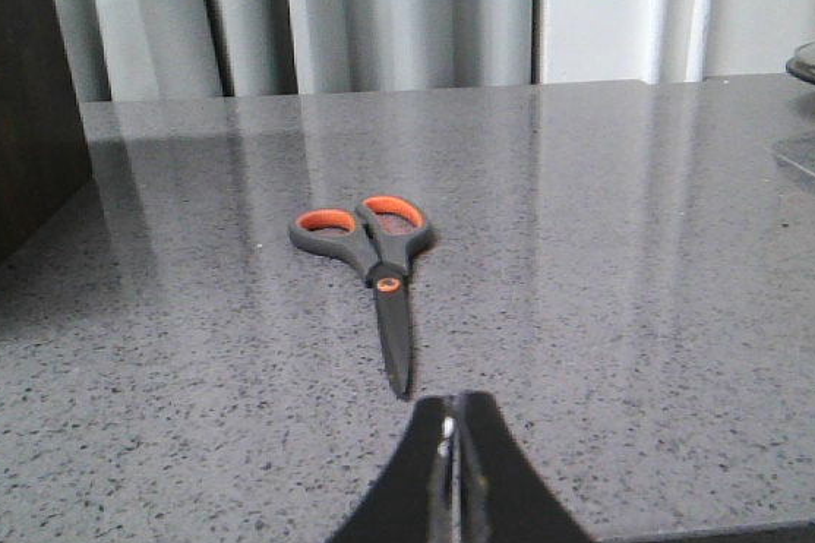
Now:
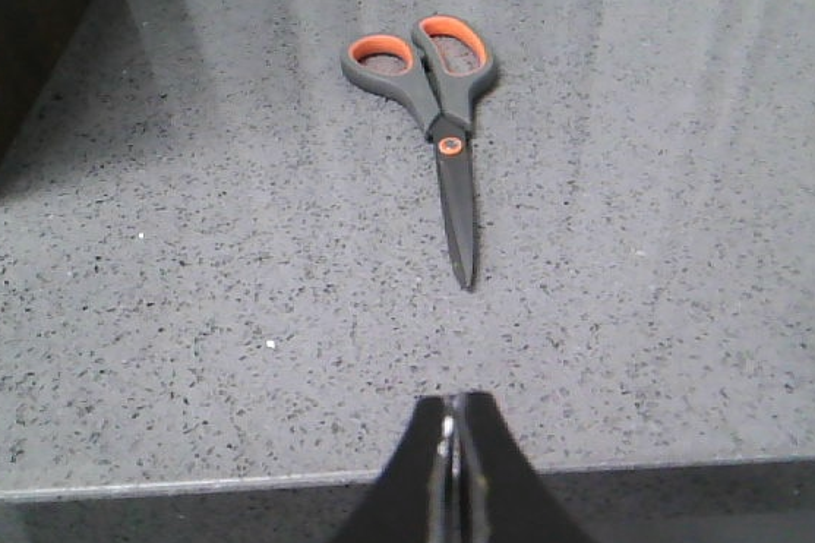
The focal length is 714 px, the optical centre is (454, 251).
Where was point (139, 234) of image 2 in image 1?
[74, 369]
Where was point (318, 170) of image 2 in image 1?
[260, 312]
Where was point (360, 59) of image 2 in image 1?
[307, 229]
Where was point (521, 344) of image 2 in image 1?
hidden
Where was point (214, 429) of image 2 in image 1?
[128, 532]
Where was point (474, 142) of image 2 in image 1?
[412, 286]
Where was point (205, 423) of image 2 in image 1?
[119, 527]
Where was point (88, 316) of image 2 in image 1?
[9, 439]
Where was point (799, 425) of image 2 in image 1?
[738, 498]
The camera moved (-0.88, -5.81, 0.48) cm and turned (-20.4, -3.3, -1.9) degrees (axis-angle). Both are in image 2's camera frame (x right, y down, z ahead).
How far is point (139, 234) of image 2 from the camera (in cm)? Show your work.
In image 1: (74, 369)
Lens distortion: small
With the camera's turn undone = (74, 369) rotated by (20.4, 3.3, 1.9) degrees = (123, 100)
Disparity in y = 100 - 234 = -134 px
Pixels from centre = 100 - 251 = -151 px
Depth = (focal length · move down - pixels from centre · move ahead) / disparity = (714 · (-5.81) - (-151) · 0.48) / (-134) = (-4148.34 - (-72.48)) / (-134) = -4075.86 / (-134) = 30.4 cm
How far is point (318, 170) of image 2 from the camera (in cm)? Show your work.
In image 1: (260, 312)
Lens distortion: small
With the camera's turn undone = (260, 312) rotated by (20.4, 3.3, 1.9) degrees = (300, 48)
Disparity in y = 48 - 170 = -122 px
Pixels from centre = 48 - 251 = -203 px
Depth = (focal length · move down - pixels from centre · move ahead) / disparity = (714 · (-5.81) - (-203) · 0.48) / (-122) = (-4148.34 - (-97.44)) / (-122) = -4050.9 / (-122) = 33.2 cm
